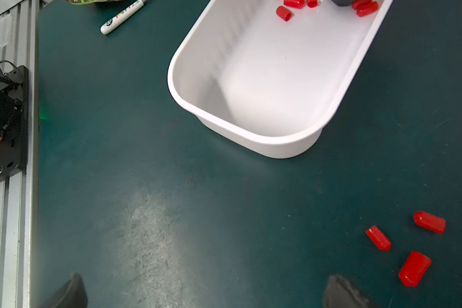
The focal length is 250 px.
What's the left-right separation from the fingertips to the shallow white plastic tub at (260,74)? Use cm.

right by 7.2

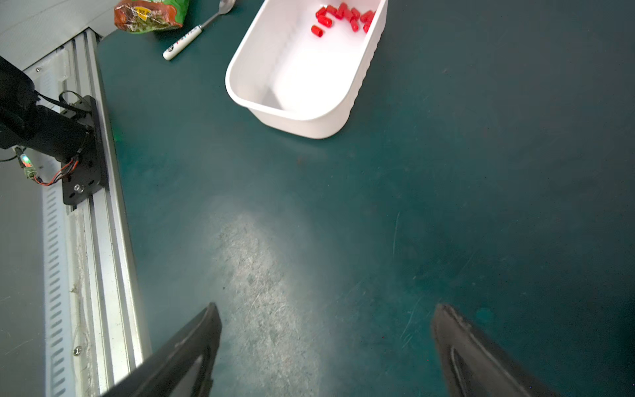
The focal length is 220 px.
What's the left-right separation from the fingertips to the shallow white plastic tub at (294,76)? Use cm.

left by 4.7

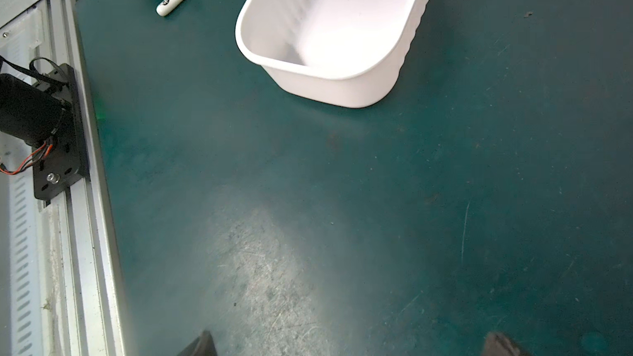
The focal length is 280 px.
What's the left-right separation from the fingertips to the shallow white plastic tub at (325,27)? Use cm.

left by 2.5

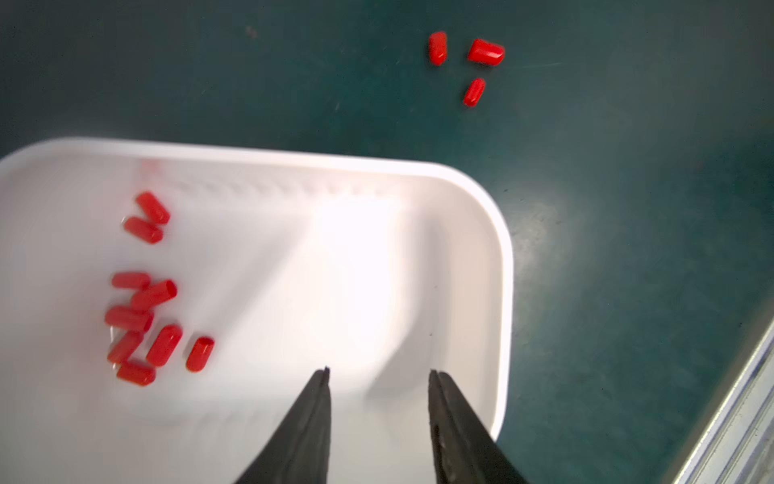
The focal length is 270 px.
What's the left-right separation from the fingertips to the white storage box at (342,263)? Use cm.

left by 2.8

